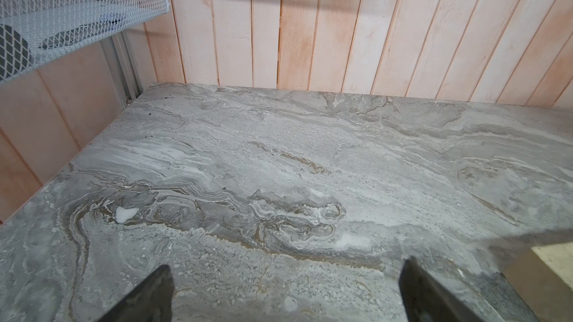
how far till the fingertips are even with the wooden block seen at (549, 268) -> 5.3 cm.
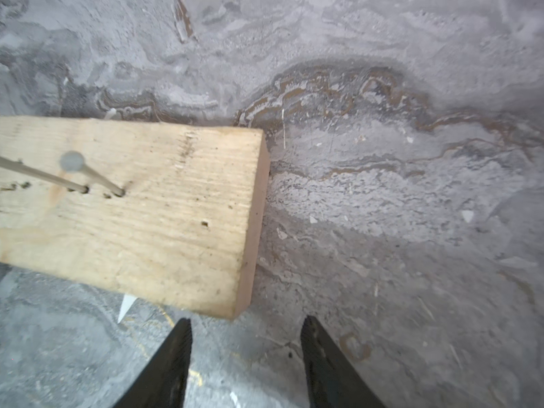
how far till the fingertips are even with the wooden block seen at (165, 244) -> 2.1 cm.
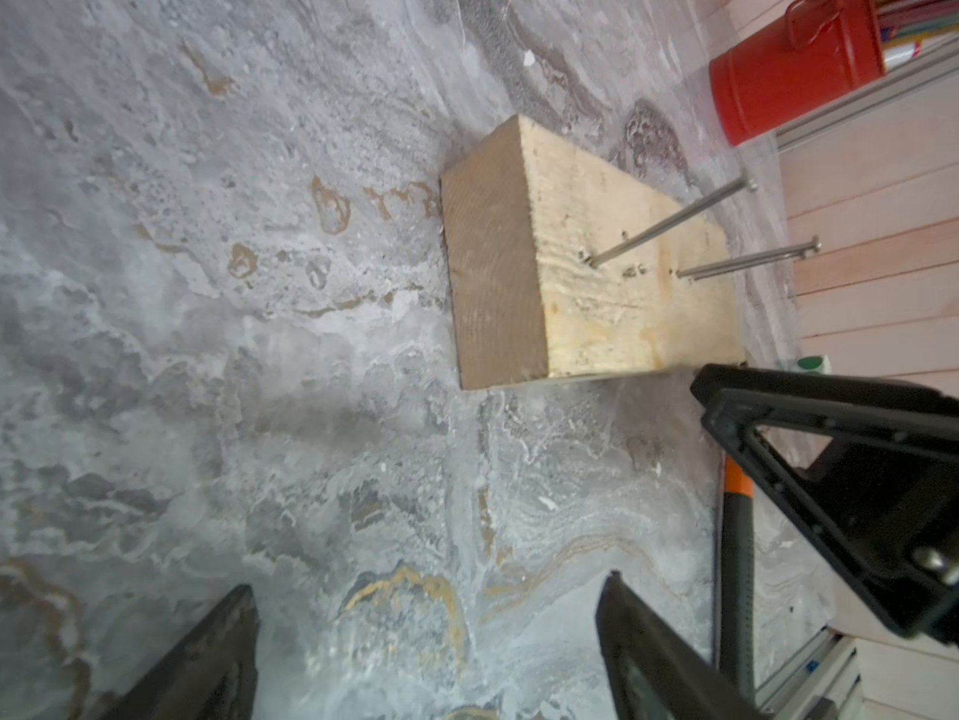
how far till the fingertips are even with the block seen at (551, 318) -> 5.6 cm.
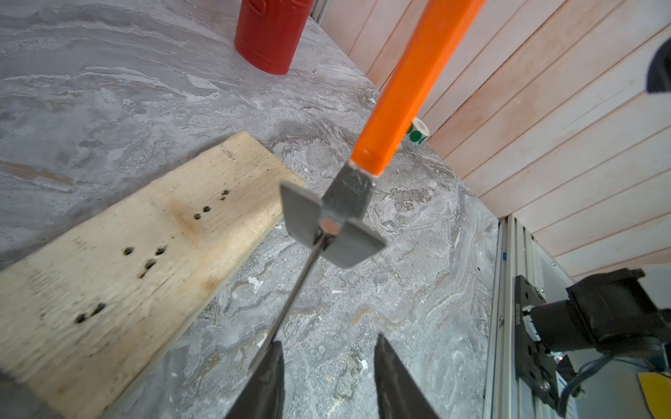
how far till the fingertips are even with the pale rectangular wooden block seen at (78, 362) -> 0.5 cm.
